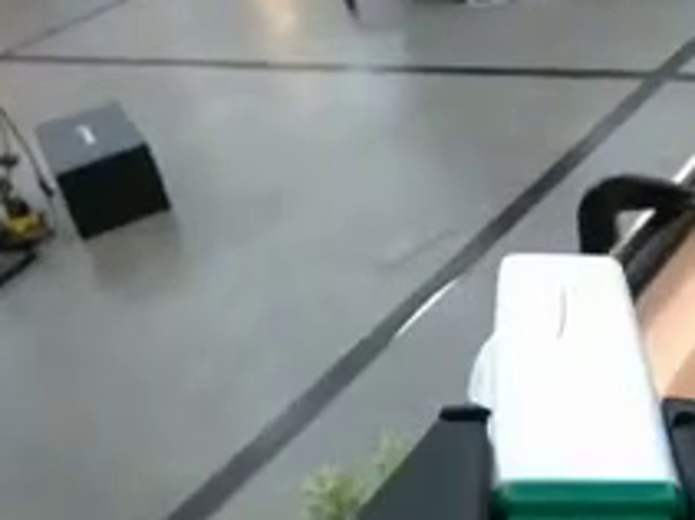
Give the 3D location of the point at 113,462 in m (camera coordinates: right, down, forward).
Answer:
(-0.453, 0.400, 2.170)

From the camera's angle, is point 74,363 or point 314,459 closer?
point 314,459

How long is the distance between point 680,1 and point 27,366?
2552 millimetres

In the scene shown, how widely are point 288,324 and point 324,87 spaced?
62.12 inches

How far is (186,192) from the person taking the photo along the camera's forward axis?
329.5cm

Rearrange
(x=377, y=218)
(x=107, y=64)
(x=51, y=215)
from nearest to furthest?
(x=377, y=218) → (x=51, y=215) → (x=107, y=64)

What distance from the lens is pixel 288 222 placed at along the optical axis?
2935 mm

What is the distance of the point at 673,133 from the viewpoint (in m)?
2.839

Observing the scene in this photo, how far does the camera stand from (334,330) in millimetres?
2390

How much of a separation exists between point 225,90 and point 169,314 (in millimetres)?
1611

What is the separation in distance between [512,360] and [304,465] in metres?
1.930

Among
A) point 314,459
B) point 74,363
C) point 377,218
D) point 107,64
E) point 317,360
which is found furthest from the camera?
point 107,64

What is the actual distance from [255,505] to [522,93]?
1.860m

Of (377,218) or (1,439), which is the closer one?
(1,439)

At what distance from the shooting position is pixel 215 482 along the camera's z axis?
2017mm

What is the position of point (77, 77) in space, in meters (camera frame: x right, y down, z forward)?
(-1.104, -0.759, 4.593)

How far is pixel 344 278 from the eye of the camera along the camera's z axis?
2.593 meters

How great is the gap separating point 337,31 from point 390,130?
3.901 feet

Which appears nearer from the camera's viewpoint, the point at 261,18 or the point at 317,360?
the point at 317,360

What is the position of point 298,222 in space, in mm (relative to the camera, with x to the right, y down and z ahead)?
(-124, -101, 2918)

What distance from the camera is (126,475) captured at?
83.12 inches

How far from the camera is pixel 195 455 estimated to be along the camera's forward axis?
2.108 meters

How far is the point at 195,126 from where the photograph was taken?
377.3 centimetres
